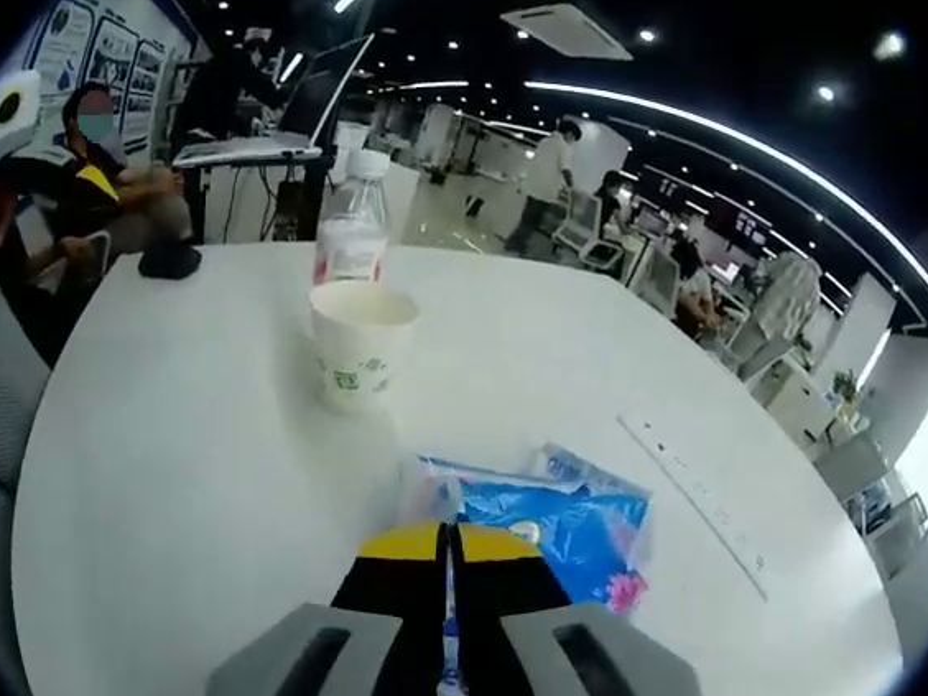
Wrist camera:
est. length of the cup at x=379, y=343 (cm) = 9.4
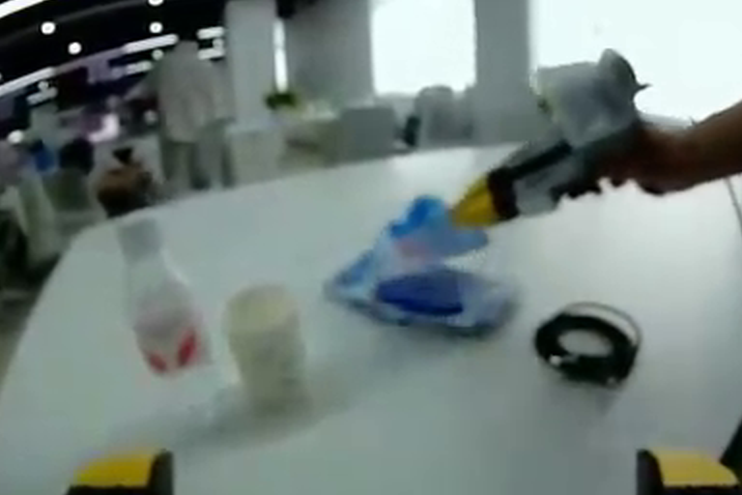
est. length of the white paper cup at x=259, y=320 (cm) = 10.7
